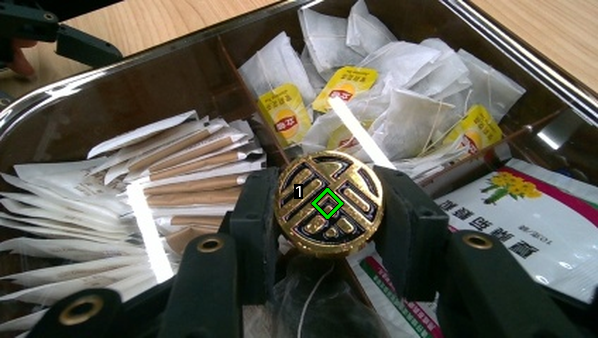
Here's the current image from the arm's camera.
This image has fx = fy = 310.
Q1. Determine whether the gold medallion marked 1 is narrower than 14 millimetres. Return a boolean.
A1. false

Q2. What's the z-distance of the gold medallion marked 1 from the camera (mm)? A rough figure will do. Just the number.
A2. 84

